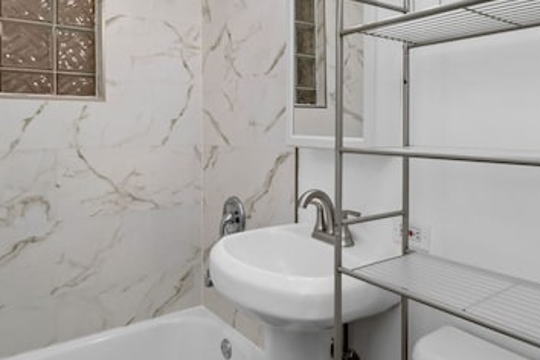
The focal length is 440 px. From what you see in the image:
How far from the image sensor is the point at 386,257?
1.24 meters

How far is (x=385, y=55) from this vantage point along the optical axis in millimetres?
1202

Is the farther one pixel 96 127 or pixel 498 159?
pixel 96 127

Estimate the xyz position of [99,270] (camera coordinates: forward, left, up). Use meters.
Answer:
(1.98, 0.73, -0.39)

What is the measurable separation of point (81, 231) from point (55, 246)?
0.11 meters

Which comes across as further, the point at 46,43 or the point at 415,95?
the point at 46,43

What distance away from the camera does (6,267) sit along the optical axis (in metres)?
1.80

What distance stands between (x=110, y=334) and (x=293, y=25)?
1503mm

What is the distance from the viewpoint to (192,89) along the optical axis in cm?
214

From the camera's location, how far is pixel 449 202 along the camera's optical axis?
1092 millimetres

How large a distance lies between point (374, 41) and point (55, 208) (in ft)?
4.73

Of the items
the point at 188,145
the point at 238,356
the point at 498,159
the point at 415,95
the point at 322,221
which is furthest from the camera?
the point at 188,145

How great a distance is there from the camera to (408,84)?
3.78ft

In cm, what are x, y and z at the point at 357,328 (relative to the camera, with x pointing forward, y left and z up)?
(136, -27, -45)

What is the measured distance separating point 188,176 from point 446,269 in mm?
1412

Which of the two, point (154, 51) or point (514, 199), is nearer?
point (514, 199)

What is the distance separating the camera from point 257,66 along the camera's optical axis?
5.81 ft

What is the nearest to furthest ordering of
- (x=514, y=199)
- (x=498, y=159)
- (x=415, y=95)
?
(x=498, y=159)
(x=514, y=199)
(x=415, y=95)

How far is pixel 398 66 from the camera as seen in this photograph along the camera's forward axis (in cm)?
118

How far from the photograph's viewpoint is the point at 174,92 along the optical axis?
6.85 ft

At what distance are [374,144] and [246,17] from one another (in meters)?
0.94

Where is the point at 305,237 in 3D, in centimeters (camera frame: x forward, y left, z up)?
(146, -12, -19)

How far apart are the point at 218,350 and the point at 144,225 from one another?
65 cm
